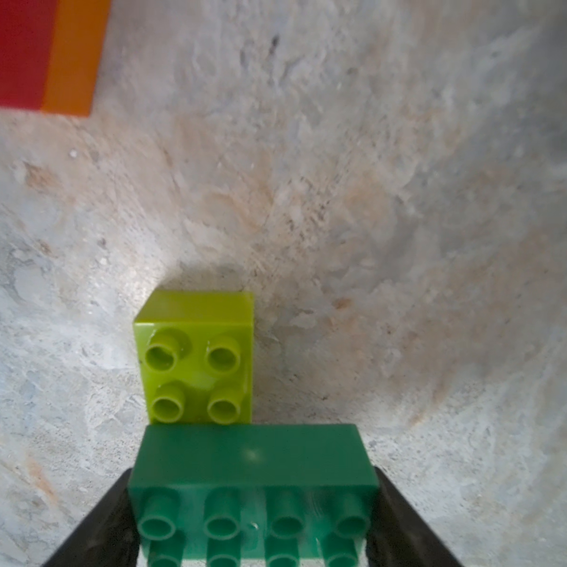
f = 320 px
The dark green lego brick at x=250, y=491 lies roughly 20 mm from the fingertips.
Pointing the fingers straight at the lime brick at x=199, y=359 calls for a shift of 13 mm left and 37 mm up.
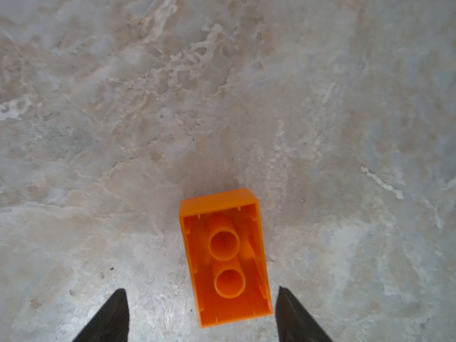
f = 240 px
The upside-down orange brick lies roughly 18 mm from the fingertips.
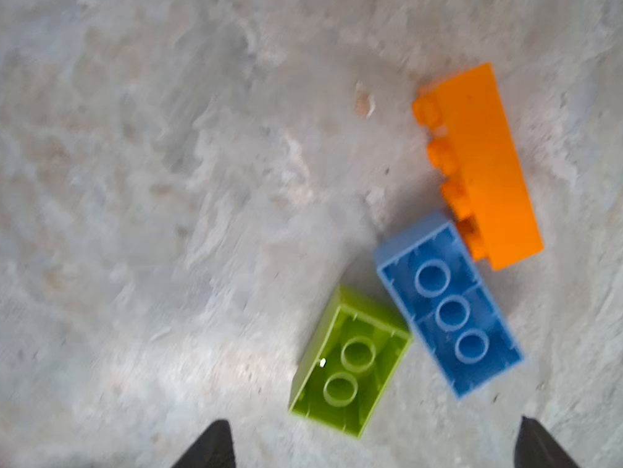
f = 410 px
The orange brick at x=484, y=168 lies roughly 86 mm from the fingertips.
